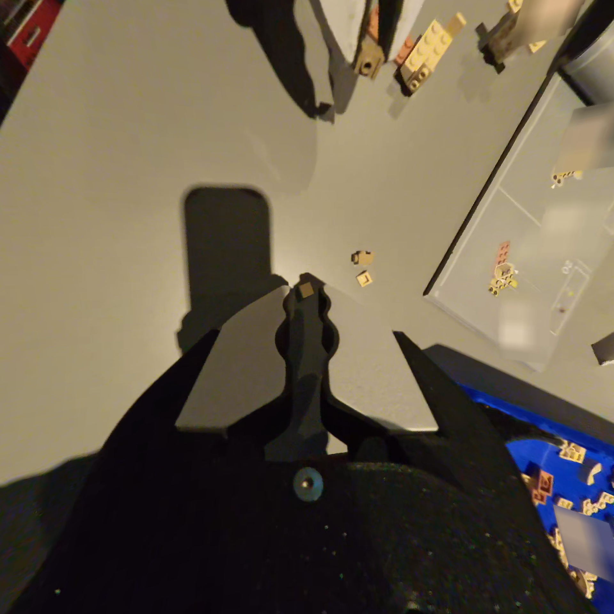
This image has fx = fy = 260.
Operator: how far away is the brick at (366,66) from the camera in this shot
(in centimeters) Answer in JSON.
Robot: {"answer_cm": 10.6}
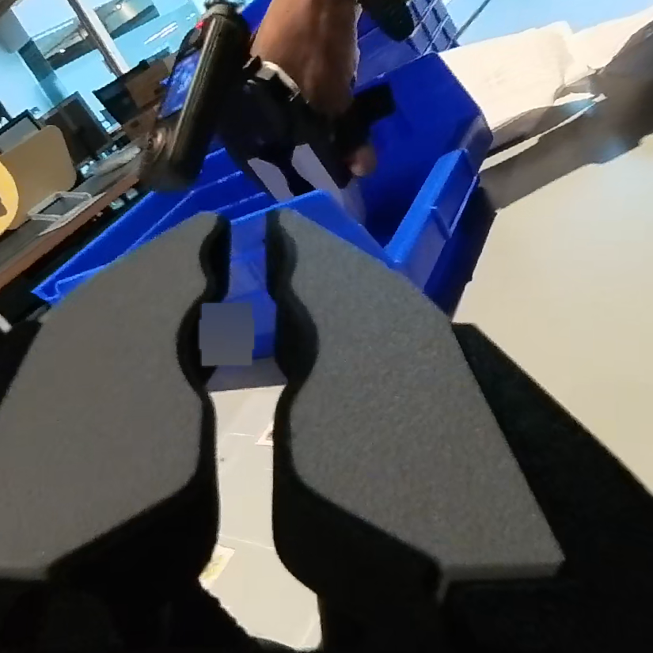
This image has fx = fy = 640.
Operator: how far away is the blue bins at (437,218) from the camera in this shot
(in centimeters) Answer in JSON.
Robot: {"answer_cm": 36.7}
